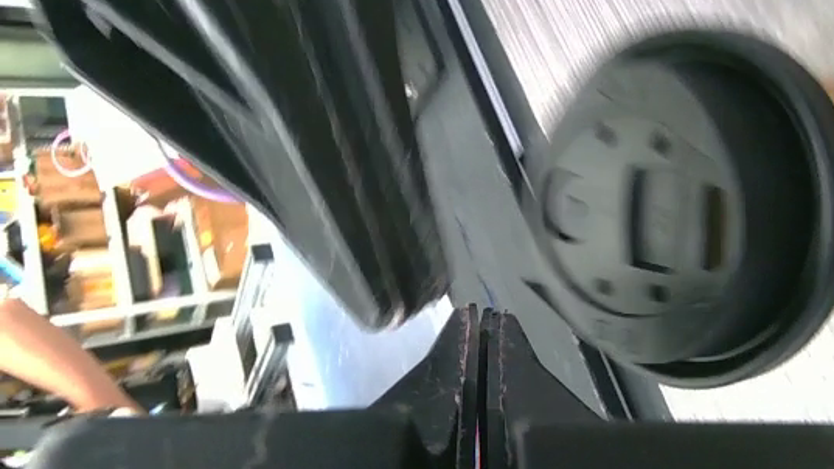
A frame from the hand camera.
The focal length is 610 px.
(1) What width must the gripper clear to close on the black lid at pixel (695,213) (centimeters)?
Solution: 7.7
